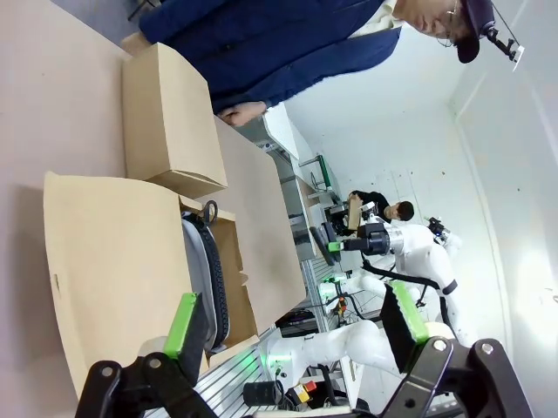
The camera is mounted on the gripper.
Prompt: How far is the box at column 109, row 262 from me, looking through this camera, in meters? No need to be exact. Leave out the unit.
Response: 0.3

Prompt: Where along the depth axis is the spot at column 414, row 138, counting from the camera, in meters? No need to be exact. Leave out the unit.
Response: 3.6

Prompt: distance camera the spot at column 513, row 250
[meters] No need to be exact. Leave out the unit.
Response: 2.7

Prompt: distance from camera to the spot at column 82, row 166, in meters? No need to be exact. Leave out the unit.
Response: 0.4

Prompt: Which one is less deep in the scene, the spot at column 519, row 73 or the spot at column 325, row 335?
Response: spot at column 325, row 335

Prompt: I want to know how far the spot at column 311, row 212 is from the camera. [meters] No need to be exact. Leave out the unit.
Response: 2.2

Prompt: Can you tell how far the spot at column 377, row 137 is from the camera, in meters? No need to be exact. Leave out the unit.
Response: 3.7

Prompt: Give an estimate of the distance between the spot at column 325, row 335 and the box at column 109, row 262. [meters] No need to be exact. Leave out the unit.
Response: 0.9

